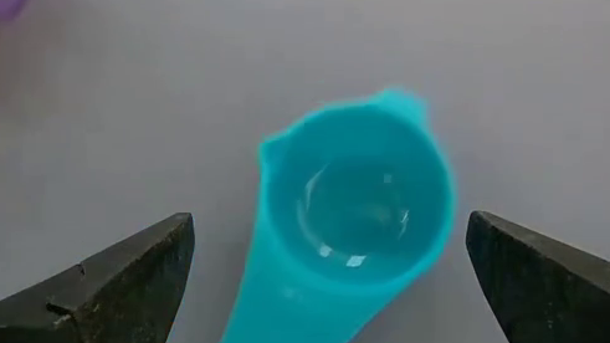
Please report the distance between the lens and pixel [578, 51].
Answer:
17.6 centimeters
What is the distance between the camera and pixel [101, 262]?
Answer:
7.5 centimeters
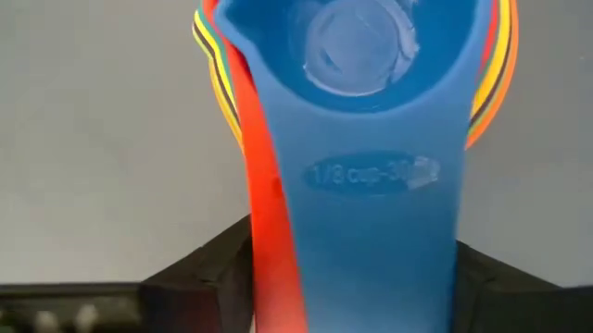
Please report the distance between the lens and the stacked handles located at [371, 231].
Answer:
7.6 centimeters
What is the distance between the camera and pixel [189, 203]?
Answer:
13.9 centimeters
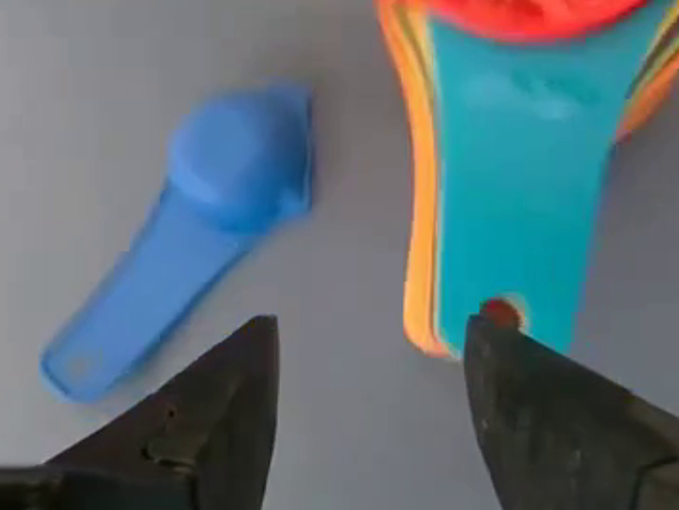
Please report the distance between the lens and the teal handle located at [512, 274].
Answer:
14.2 centimeters
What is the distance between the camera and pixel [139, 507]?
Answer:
4.6 centimeters
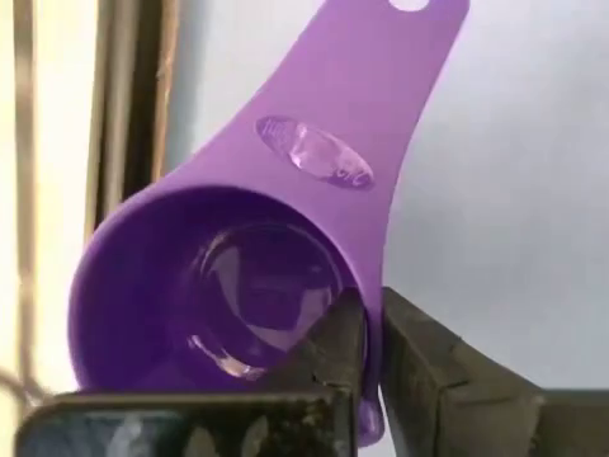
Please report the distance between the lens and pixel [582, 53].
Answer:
12.0 centimeters
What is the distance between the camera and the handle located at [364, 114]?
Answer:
11.7 centimeters
